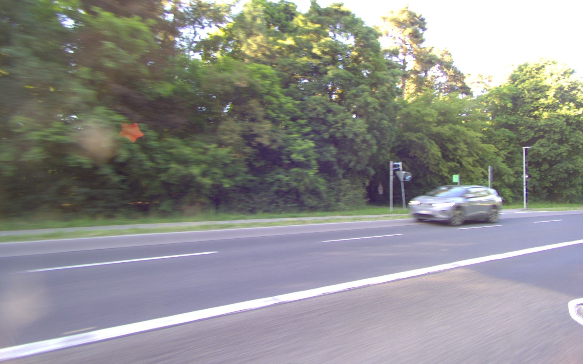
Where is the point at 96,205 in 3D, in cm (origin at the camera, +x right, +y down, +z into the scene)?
(-844, 87, 1277)

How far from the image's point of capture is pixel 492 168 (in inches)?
1162

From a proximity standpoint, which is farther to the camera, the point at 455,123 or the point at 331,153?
the point at 455,123

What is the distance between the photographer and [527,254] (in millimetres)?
6725

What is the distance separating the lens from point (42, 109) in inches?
418

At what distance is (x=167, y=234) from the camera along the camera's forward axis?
838 centimetres

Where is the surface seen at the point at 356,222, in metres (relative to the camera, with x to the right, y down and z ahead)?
(2.44, 1.41, 11.57)

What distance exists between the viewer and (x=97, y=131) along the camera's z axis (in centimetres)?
1210

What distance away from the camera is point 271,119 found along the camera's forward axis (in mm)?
17237

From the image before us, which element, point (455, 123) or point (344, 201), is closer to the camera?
point (344, 201)

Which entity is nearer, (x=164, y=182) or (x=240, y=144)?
(x=164, y=182)

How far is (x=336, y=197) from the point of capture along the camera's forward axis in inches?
784

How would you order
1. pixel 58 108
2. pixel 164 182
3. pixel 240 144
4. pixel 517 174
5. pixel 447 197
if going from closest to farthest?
pixel 58 108
pixel 447 197
pixel 164 182
pixel 240 144
pixel 517 174

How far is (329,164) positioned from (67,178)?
13.7 meters

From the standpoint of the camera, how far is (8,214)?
11850 mm

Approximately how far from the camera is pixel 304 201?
59.0ft

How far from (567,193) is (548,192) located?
4223 millimetres

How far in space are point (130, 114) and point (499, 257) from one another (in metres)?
13.0

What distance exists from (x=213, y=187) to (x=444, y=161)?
2378 centimetres

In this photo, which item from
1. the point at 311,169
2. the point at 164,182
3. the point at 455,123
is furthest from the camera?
the point at 455,123

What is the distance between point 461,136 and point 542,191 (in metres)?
16.5

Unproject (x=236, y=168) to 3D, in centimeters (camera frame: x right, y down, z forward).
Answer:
(-303, -82, 1585)

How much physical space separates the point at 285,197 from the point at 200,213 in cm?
540
